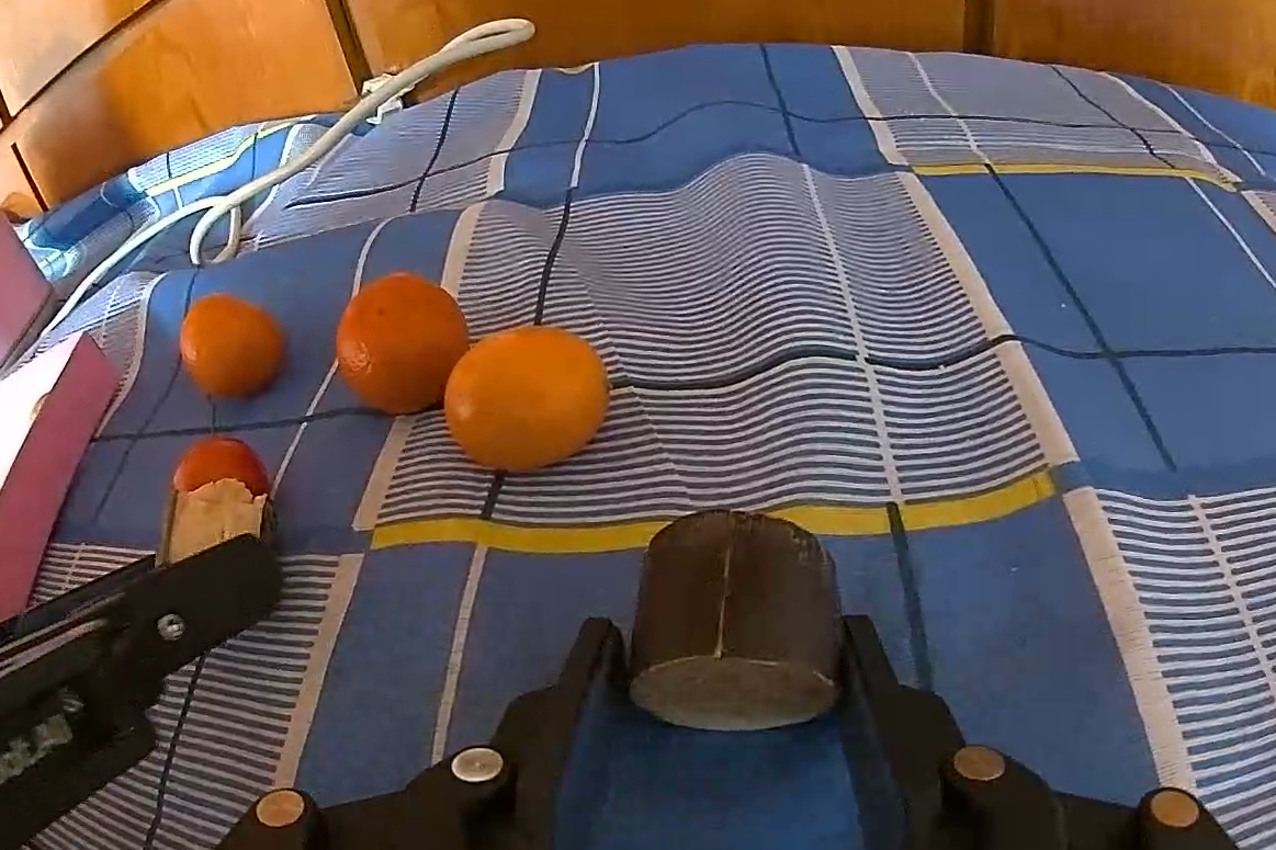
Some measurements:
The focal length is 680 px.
Measured along the camera's axes, the move that sends the dark brown cylinder at (736, 638) to where the red tomato at (212, 460) is comes to 139 mm left, 26 mm up and 47 mm forward.
In this shot, the vertical image direction of the dark brown cylinder at (736, 638) with respect to the yellow fruit at (529, 391) is down.
The dark brown cylinder at (736, 638), as compared with the yellow fruit at (529, 391), is found further to the right in the image.
Camera depth of the dark brown cylinder at (736, 638) relative to the yellow fruit at (529, 391): closer.
